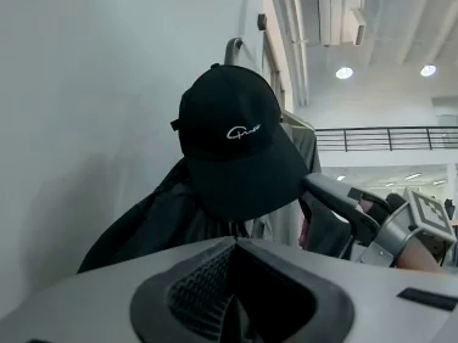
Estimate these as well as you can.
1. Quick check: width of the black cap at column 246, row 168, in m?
0.143 metres
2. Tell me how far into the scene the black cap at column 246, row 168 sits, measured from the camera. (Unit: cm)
23.5 centimetres
